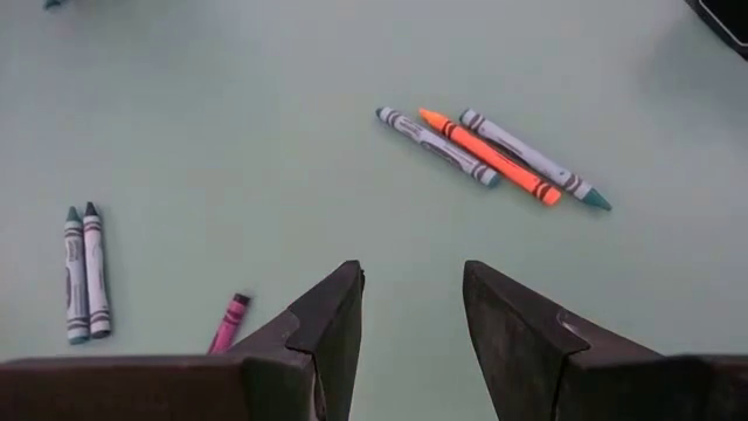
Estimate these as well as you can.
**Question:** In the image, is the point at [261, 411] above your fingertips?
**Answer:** No

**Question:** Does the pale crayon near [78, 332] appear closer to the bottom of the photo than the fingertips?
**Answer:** Yes

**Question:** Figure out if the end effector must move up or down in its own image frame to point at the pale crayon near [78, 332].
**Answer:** down

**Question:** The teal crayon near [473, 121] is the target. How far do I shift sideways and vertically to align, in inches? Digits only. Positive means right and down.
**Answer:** (1.9, -1.2)

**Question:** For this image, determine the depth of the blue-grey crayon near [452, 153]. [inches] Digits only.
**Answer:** 8.9

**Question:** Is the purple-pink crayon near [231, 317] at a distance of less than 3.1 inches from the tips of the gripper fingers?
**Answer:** No

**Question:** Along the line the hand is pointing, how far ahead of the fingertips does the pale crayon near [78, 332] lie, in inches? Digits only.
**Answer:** 3.7

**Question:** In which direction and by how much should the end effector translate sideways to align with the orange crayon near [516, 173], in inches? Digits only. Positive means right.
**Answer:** 2.7

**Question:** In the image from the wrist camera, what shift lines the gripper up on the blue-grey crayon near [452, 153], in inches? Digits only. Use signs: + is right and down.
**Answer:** (1.3, -0.5)

